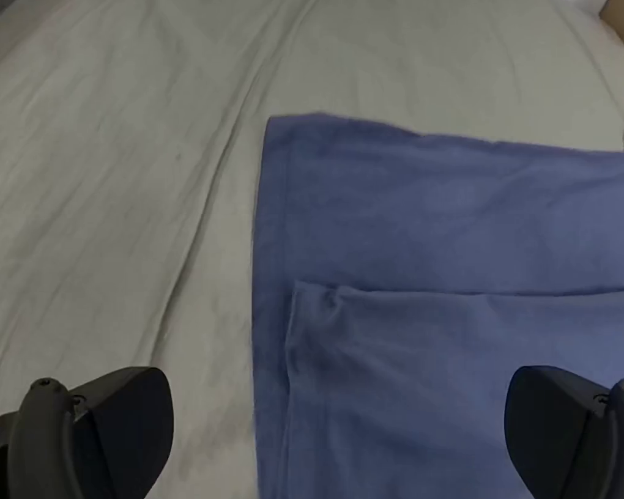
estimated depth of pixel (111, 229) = 8.5 in
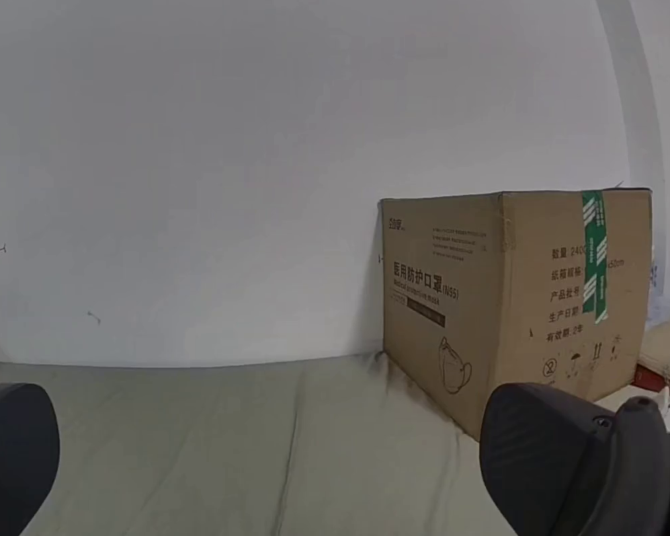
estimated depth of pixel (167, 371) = 41.8 in
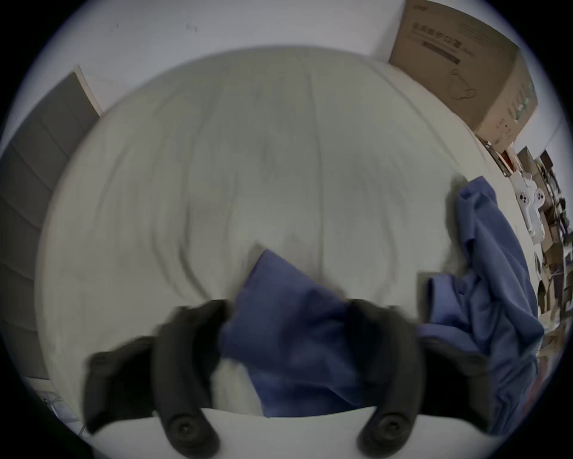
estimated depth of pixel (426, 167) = 5.9 in
